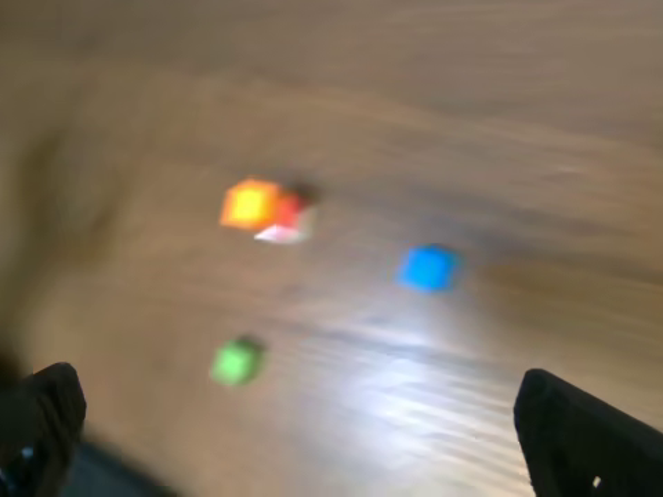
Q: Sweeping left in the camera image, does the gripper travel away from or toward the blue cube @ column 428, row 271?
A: away from
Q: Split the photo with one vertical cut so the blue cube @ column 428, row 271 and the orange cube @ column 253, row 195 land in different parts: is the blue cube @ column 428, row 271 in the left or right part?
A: right
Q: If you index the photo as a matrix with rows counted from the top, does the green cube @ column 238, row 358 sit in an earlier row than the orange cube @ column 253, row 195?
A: no
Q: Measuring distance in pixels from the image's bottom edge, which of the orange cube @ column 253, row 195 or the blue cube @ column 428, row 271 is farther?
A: the orange cube
